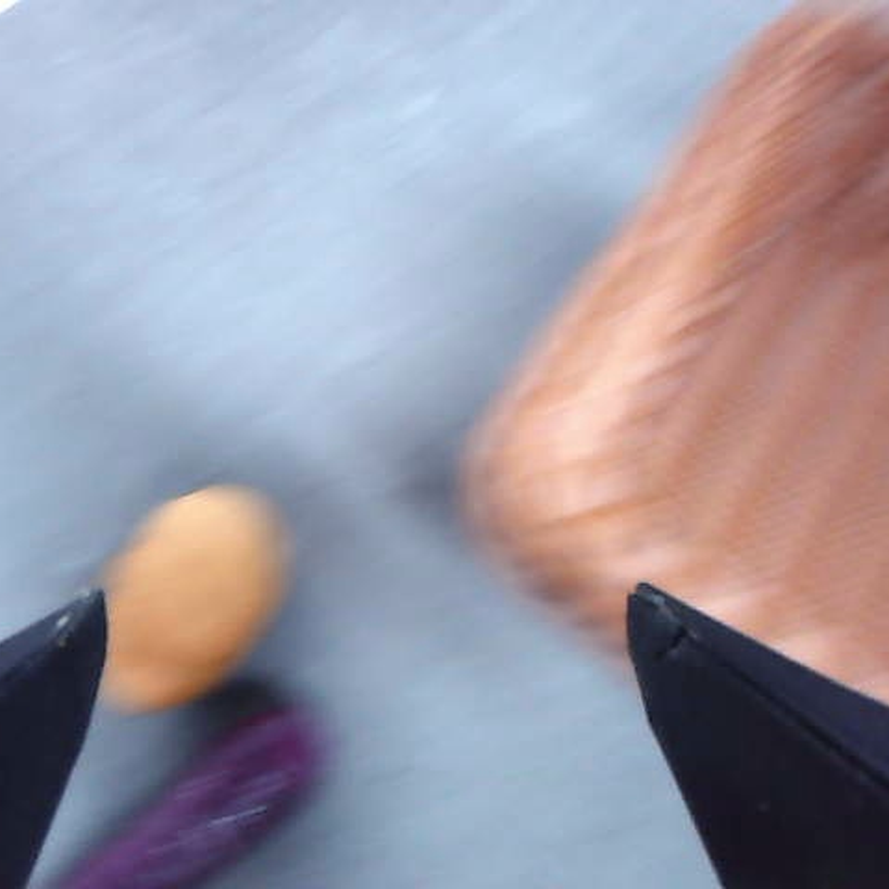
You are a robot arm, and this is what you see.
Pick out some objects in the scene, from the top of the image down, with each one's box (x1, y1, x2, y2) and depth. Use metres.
- orange oval object: [104, 487, 287, 711]; 0.332 m
- purple eggplant: [61, 707, 322, 889]; 0.312 m

